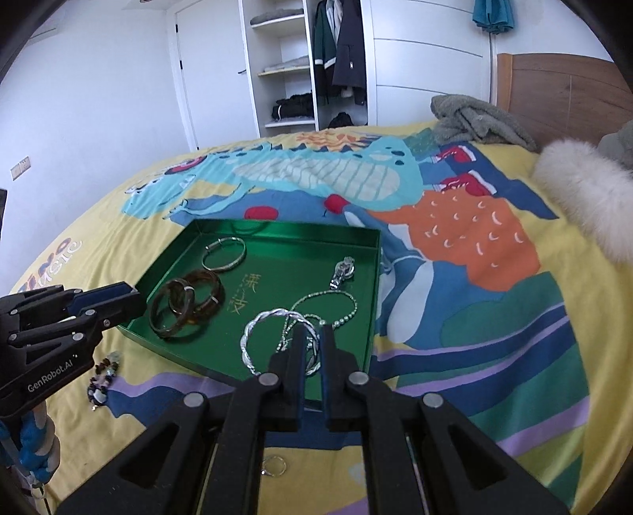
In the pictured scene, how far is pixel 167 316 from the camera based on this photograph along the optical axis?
26.3 cm

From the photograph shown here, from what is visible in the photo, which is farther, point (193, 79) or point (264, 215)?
point (193, 79)

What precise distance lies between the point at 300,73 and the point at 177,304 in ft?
6.329

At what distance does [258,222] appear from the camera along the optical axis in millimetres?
345

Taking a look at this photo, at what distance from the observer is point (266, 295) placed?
27.8 centimetres

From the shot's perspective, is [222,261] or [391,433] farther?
[222,261]

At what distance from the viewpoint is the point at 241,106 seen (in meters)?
1.768

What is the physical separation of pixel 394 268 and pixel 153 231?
1.498 feet

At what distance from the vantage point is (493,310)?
0.194 meters

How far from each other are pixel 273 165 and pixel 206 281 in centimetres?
41.8

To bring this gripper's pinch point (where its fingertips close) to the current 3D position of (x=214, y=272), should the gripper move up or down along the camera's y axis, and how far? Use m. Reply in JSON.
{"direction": "up", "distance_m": 0.029}

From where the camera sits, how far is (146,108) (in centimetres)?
145.9

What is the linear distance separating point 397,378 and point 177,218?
47.8cm

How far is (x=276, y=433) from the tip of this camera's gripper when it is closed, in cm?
11.3

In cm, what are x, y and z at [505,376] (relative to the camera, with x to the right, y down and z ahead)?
(16.9, 9.6, 14.7)

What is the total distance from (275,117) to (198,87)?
109.7cm

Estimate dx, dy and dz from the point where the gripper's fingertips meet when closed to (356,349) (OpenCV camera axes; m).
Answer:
(0.040, 0.042, 0.088)

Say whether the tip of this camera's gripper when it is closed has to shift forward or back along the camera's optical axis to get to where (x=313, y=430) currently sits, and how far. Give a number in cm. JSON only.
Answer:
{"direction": "forward", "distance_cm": 3.7}

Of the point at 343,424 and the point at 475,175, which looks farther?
the point at 475,175

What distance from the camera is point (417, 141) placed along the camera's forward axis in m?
0.681

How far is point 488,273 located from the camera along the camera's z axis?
0.222m

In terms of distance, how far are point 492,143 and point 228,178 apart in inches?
27.58

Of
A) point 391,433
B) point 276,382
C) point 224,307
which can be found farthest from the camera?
point 224,307

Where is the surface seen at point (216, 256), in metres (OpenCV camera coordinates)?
(-0.143, -0.014, 0.338)

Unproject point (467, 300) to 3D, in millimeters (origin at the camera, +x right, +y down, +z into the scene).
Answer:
(161, 36, 216)

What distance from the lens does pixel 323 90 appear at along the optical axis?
121.0cm

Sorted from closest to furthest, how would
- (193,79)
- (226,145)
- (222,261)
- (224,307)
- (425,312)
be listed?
(425,312) → (224,307) → (222,261) → (226,145) → (193,79)
